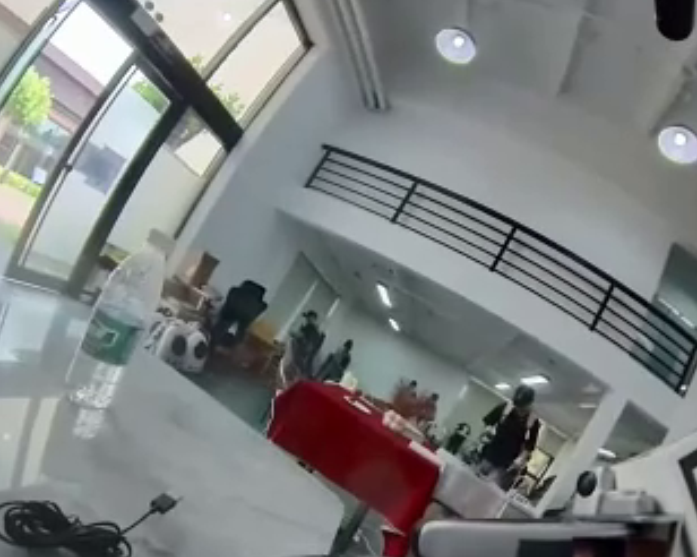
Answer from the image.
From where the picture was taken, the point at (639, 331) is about 3.50 meters away.
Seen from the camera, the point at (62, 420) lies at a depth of 0.28 meters.
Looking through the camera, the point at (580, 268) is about 3.85 meters away.
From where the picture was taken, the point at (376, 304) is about 5.57 meters away.
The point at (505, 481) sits 2.50 meters from the camera.
